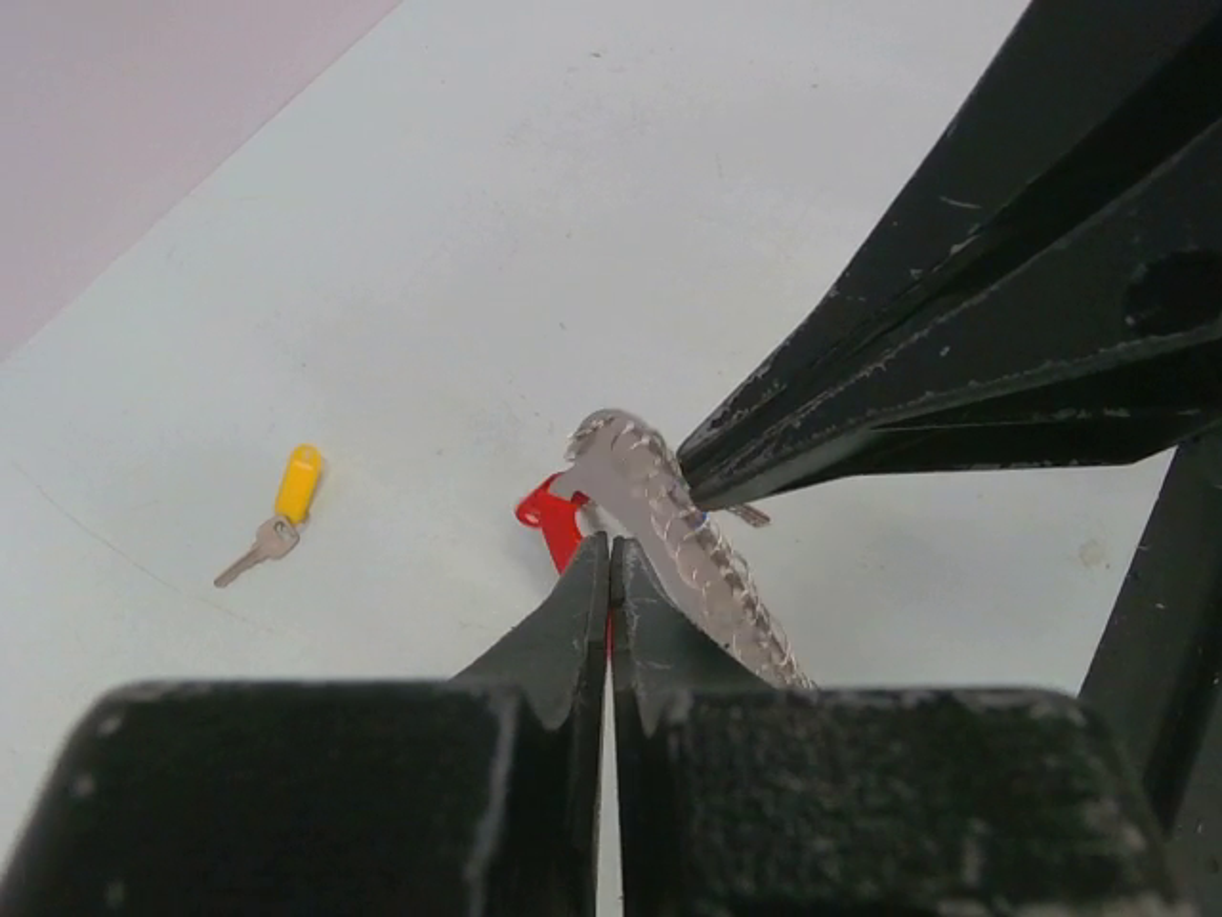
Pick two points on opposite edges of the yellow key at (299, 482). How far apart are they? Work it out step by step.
Real span ~ 4.3 cm
Endpoints: (288, 518), (312, 445)
Span in pixels = sqrt((312 - 288)**2 + (518 - 445)**2) = 77 px
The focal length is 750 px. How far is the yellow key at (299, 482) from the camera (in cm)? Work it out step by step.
Distance = focal length * real span / span in pixels = 750 * 4.3 / 77 = 41.9 cm
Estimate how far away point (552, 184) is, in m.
0.528
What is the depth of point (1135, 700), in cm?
31.0
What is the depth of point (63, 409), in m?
0.507
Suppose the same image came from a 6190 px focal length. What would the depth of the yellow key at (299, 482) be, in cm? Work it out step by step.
Distance = focal length * real span / span in pixels = 6190 * 4.3 / 77 = 345.7 cm
